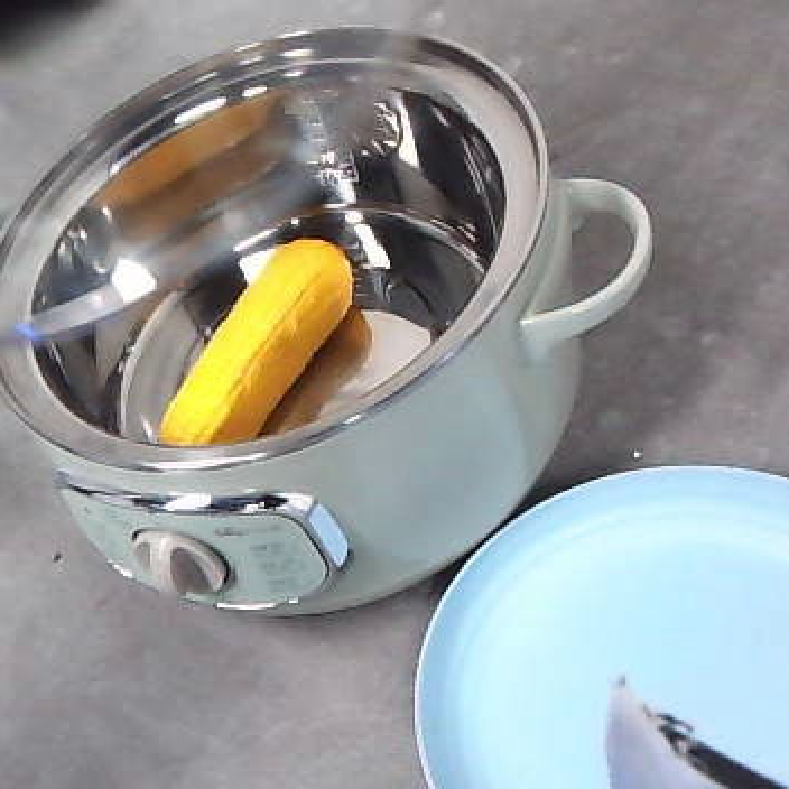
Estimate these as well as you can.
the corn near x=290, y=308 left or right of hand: Right.
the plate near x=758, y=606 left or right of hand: Right.
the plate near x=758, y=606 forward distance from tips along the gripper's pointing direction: 9.6in.
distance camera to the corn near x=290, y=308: 17.6in.
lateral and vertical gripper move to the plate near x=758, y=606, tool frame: 7.6in right, 3.8in down.
